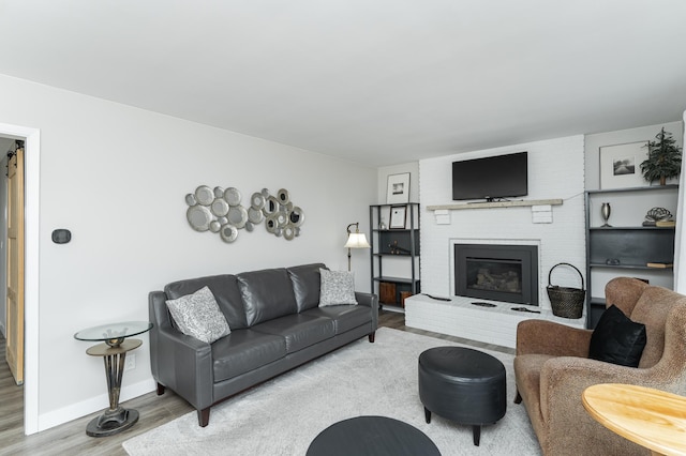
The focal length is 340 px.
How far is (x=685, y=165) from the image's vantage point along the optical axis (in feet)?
9.50

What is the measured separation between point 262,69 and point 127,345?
7.53 ft

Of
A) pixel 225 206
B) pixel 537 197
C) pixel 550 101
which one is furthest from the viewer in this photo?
pixel 537 197

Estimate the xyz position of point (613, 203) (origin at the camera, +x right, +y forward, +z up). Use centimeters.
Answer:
(319, 396, 28)

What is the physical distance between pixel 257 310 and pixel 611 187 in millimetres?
4244

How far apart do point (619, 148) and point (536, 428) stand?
353 cm

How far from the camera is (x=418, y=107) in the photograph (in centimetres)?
310

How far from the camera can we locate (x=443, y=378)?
2188 mm

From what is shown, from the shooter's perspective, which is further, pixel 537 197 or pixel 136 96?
pixel 537 197

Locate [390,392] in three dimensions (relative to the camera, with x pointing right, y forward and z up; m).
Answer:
(0.41, 2.86, -1.40)

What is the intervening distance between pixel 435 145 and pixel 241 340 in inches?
132

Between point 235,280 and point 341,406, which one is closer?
point 341,406

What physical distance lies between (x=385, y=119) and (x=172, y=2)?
219cm

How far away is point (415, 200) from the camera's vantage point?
5621 mm

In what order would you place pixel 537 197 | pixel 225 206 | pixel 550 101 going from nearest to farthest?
pixel 550 101
pixel 225 206
pixel 537 197

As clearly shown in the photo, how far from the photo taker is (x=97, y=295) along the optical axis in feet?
9.01

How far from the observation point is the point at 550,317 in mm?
3961

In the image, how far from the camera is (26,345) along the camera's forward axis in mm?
2418

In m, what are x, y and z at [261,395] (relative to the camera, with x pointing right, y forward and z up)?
(-0.69, 2.85, -1.42)

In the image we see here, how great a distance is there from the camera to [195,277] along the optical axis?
3406 millimetres

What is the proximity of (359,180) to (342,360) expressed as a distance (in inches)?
121

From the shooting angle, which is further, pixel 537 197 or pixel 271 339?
pixel 537 197

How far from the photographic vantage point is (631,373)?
5.48ft
